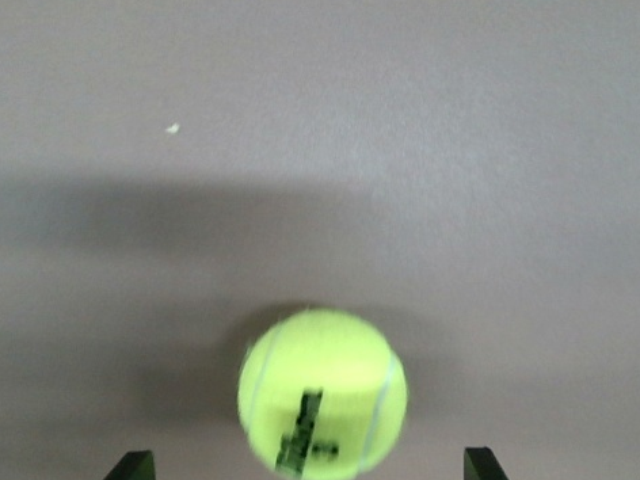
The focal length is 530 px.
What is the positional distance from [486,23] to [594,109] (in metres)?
0.06

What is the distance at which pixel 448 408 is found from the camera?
0.812ft

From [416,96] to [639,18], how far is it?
10.7 centimetres

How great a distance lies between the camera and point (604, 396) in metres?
0.25

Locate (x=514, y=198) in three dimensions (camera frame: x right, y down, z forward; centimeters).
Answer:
(9.0, -1.9, 23.9)

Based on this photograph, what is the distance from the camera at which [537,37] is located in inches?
9.17

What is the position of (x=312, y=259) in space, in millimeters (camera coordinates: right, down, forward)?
(-3, 9, 239)

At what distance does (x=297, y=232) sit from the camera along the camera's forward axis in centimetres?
23.8

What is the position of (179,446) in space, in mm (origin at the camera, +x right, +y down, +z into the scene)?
(-66, 98, 245)

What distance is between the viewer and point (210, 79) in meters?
0.23

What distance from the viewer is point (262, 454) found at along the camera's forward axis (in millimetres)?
202

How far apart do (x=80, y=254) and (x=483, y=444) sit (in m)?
0.21

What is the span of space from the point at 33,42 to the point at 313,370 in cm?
17.9

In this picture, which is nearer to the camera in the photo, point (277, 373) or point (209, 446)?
point (277, 373)

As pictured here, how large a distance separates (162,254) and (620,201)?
213mm

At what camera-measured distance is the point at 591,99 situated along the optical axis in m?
0.24

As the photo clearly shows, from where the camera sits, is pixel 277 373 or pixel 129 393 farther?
pixel 129 393

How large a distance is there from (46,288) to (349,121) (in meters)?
0.15

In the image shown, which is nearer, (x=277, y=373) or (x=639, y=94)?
(x=277, y=373)

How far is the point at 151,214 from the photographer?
236 millimetres

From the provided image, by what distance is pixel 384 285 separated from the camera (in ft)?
0.79
